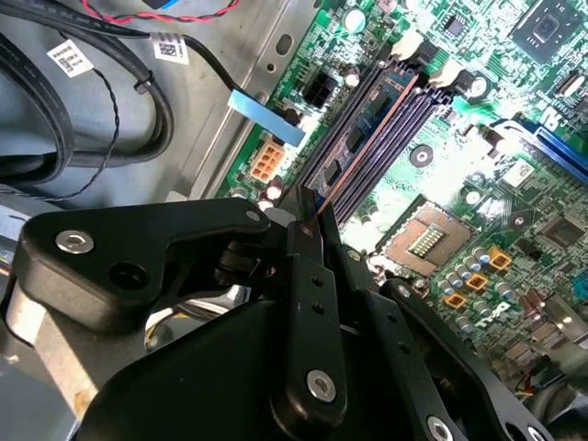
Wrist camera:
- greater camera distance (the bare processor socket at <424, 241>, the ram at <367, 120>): the bare processor socket
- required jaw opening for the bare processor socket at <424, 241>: 3.9 cm
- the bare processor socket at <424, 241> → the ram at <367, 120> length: 8.5 cm
